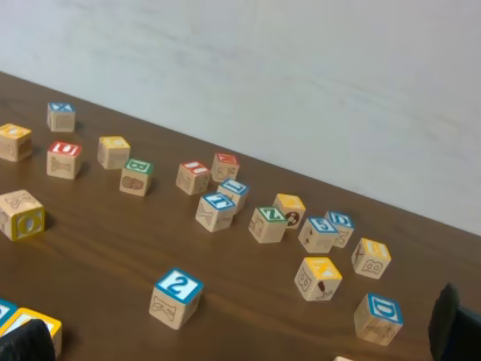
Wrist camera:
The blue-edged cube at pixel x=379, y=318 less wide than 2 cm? no
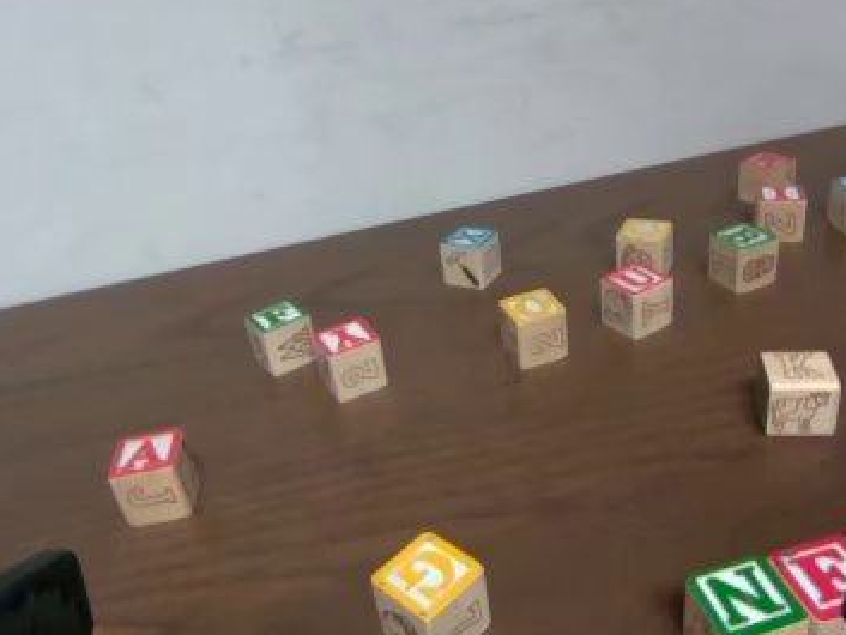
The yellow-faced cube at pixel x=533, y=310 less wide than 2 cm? no
